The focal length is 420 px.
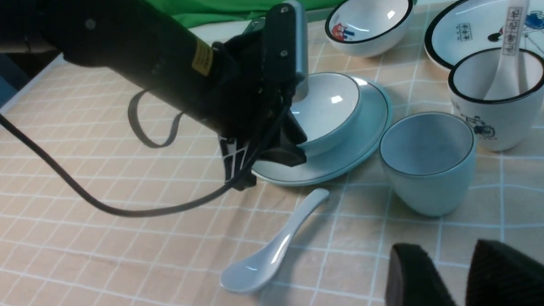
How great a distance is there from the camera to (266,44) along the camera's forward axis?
336 mm

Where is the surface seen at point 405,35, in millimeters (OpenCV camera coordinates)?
(183, -162, 582)

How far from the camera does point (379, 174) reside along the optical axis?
428mm

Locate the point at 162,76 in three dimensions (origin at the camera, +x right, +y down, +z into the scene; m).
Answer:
(-0.078, -0.055, 0.308)

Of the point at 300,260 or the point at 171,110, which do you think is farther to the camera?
the point at 171,110

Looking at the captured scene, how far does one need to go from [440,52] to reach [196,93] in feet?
1.06

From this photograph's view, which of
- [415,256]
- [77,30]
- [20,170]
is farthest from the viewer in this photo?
[20,170]

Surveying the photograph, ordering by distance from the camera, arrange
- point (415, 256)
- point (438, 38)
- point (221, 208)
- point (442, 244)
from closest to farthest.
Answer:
point (415, 256)
point (442, 244)
point (221, 208)
point (438, 38)

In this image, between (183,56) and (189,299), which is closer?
(183,56)

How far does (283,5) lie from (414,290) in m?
0.30

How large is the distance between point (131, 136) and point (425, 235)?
0.47 metres

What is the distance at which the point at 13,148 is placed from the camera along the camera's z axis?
0.79 meters

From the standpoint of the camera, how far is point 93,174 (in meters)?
0.63

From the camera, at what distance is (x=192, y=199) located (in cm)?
50.9

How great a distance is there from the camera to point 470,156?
31.2 cm

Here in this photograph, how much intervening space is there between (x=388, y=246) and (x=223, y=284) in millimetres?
152

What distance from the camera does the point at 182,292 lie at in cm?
41.9

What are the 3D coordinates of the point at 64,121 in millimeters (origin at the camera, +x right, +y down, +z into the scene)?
(-374, -57, 787)

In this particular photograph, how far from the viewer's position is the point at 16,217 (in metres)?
0.63

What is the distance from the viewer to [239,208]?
18.48 inches

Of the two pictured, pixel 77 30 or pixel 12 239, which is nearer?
pixel 77 30

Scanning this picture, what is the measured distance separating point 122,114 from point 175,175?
231 mm

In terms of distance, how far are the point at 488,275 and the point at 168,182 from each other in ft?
1.59
